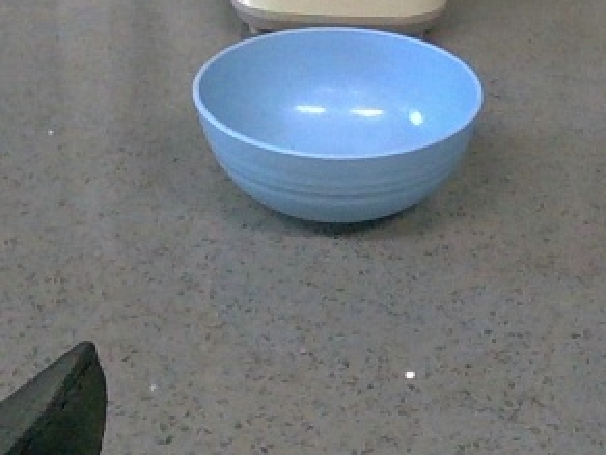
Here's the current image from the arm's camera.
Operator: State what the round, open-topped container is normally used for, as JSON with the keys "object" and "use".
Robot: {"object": "bowl", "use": "holding or serving food"}
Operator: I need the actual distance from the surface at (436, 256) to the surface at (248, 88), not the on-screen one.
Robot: 5.4 inches.
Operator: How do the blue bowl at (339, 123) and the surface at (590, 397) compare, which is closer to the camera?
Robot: The surface at (590, 397).
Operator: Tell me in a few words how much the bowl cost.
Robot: Can't tell from the photo.
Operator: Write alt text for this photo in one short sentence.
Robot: An empty light blue bowl sits on a speckled grey surface in front of a cream-coloured object.
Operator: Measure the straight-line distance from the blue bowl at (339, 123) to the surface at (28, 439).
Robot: 14.9 inches.
